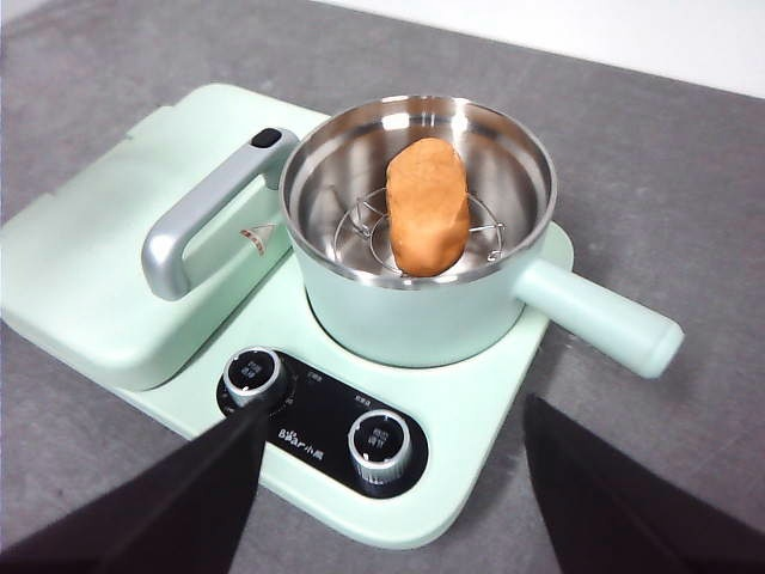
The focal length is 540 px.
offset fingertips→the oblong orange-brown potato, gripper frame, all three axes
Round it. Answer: right by 2 cm, then up by 1 cm, then forward by 19 cm
